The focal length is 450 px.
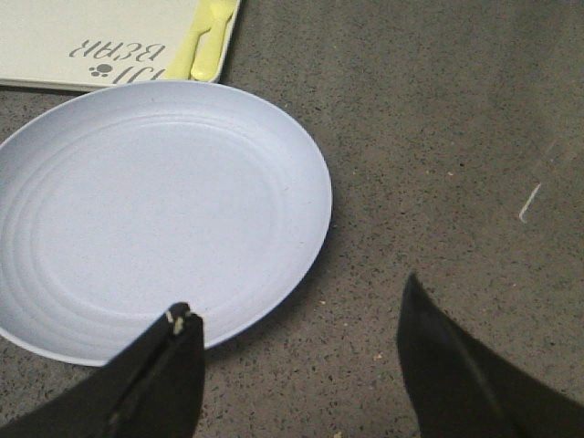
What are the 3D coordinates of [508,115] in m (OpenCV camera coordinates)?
(0.188, -0.080, 0.389)

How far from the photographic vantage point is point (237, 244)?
0.293 metres

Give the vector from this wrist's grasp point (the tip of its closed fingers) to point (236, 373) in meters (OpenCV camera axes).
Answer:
(-0.031, 0.057, 0.127)

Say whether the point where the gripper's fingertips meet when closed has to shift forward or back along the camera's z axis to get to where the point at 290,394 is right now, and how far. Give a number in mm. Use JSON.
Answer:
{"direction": "forward", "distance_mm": 121}

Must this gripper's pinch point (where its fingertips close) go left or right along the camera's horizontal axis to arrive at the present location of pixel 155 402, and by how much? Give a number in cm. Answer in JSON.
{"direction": "left", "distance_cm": 2.7}

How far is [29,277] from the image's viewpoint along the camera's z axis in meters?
0.270

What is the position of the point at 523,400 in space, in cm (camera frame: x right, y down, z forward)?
(3.5, 2.9, 6.8)

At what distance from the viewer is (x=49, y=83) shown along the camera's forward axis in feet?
1.240

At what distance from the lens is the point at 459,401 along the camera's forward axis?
78 mm

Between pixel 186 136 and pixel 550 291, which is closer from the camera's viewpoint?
pixel 550 291

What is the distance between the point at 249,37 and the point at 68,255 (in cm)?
27.8

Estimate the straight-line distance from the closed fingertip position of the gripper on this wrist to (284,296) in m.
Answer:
0.122

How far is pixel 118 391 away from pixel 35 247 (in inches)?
9.81

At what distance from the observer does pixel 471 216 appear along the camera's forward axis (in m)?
0.317

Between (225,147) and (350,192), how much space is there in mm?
101

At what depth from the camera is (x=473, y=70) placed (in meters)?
0.430

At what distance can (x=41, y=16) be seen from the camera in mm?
460

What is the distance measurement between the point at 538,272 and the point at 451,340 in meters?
0.240

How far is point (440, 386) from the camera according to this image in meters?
0.087

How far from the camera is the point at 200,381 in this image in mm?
111

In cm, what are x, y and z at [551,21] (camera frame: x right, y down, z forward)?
(28.6, -20.4, 49.3)

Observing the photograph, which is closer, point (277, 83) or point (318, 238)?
point (318, 238)

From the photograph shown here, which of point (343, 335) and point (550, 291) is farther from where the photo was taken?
point (550, 291)

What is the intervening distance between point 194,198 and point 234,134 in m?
0.064

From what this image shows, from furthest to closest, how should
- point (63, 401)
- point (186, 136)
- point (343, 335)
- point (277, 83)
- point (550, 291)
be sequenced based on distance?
point (277, 83), point (186, 136), point (550, 291), point (343, 335), point (63, 401)

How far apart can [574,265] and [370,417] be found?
0.171 meters

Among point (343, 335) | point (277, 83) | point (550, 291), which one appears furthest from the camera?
point (277, 83)
